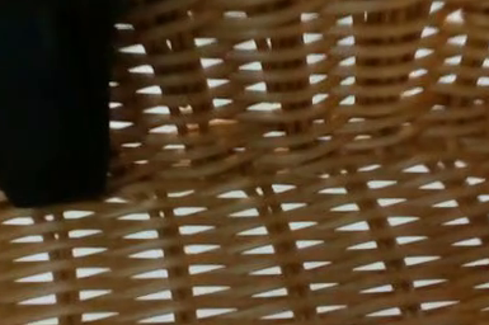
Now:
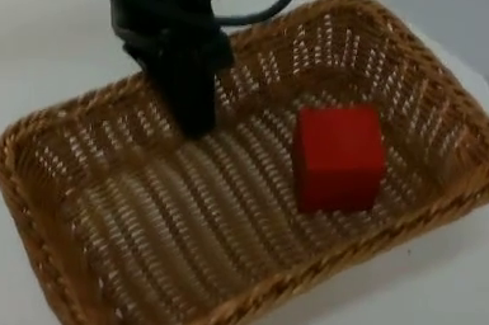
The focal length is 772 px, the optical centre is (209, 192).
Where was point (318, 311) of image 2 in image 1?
out of view
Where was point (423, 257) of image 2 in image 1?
out of view
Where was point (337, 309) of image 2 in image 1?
out of view
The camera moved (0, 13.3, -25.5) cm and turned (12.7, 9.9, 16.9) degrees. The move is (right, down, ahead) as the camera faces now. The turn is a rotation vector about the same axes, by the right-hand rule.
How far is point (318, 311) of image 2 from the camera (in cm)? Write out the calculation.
In image 1: out of view, so can't triangulate
Depth ≈ 57.4 cm
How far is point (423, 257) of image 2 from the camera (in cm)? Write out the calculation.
In image 1: out of view, so can't triangulate
Depth ≈ 62.2 cm
